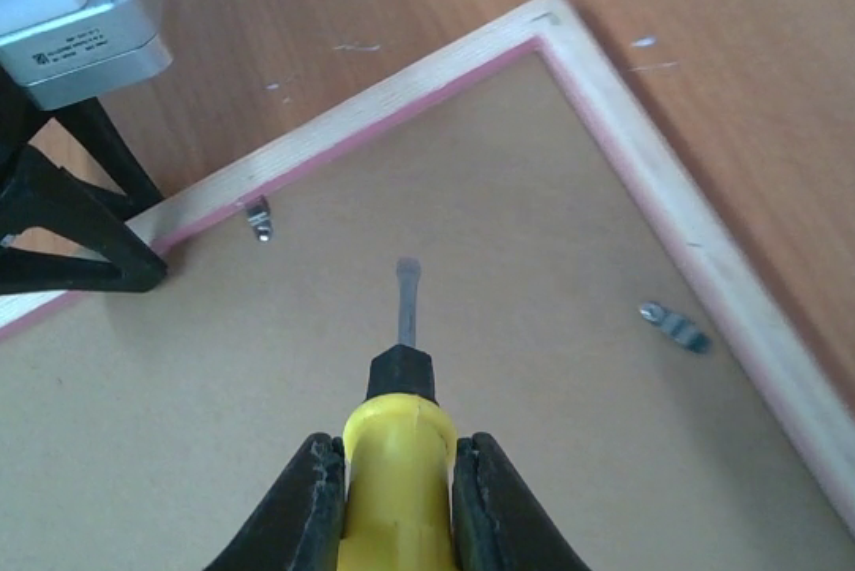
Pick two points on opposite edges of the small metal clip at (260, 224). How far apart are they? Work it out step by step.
Physical size ≈ 1.8 cm
Endpoints: (255, 201), (265, 241)
Size in the image = √((265 - 255)² + (241 - 201)²) = 41 px
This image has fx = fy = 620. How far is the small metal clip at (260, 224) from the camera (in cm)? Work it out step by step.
Depth = focal length × physical size / size in the image = 620 × 1.8 / 41 = 27.2 cm
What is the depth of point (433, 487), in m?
0.07
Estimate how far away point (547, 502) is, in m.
0.20
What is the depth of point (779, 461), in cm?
19.2
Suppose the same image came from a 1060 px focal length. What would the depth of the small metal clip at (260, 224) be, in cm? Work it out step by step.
Depth = focal length × physical size / size in the image = 1060 × 1.8 / 41 = 46.5 cm
